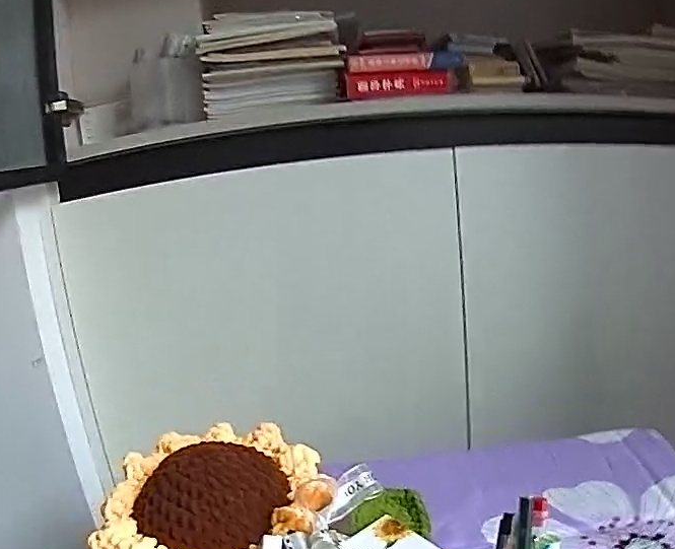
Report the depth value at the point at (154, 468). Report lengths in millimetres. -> The depth is 529 mm.
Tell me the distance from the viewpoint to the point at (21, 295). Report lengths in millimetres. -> About 718 mm from the camera.
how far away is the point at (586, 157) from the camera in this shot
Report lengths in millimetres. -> 776 mm from the camera.
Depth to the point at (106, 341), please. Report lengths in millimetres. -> I'd say 802 mm.
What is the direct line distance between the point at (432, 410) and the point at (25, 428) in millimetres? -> That's roughly 564 mm.
